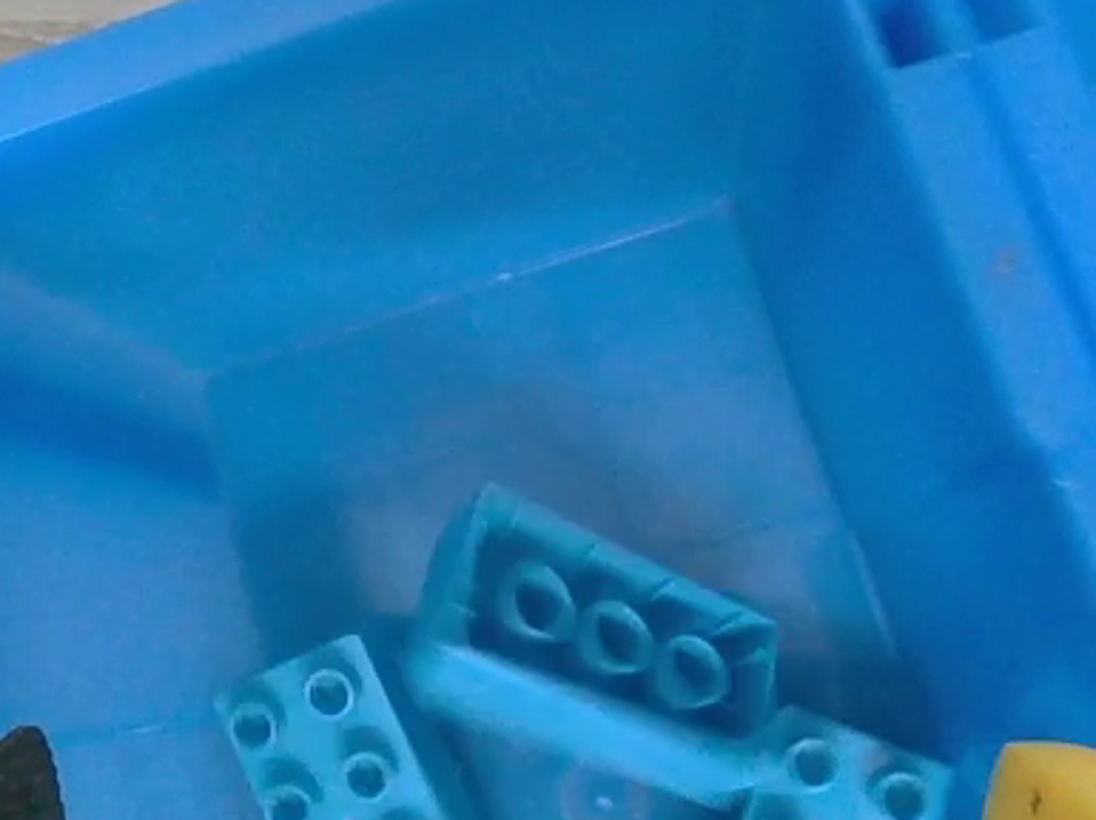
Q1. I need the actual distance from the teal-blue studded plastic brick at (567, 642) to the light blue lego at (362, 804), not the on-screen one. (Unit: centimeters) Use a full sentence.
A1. The 3D distance between the teal-blue studded plastic brick at (567, 642) and the light blue lego at (362, 804) comes to 5.2 centimeters.

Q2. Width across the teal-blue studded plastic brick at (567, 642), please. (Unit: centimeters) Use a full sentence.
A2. The teal-blue studded plastic brick at (567, 642) measures 3.6 centimeters across.

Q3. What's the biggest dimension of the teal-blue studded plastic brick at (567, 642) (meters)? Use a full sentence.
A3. The length of the teal-blue studded plastic brick at (567, 642) is about 0.064 meters.

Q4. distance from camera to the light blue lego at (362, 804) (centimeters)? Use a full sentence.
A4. The camera sees the light blue lego at (362, 804) at a depth of 20.7 centimeters.

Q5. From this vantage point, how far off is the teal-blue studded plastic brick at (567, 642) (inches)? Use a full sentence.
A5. The range from the camera to the teal-blue studded plastic brick at (567, 642) is 7.6 inches.

